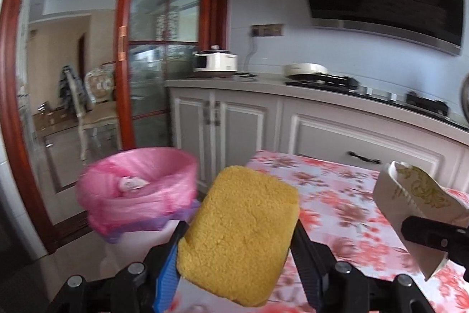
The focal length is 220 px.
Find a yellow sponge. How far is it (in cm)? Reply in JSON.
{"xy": [241, 236], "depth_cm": 9.5}
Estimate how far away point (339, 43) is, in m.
1.05
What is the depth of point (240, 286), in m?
0.08
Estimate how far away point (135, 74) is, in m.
1.19
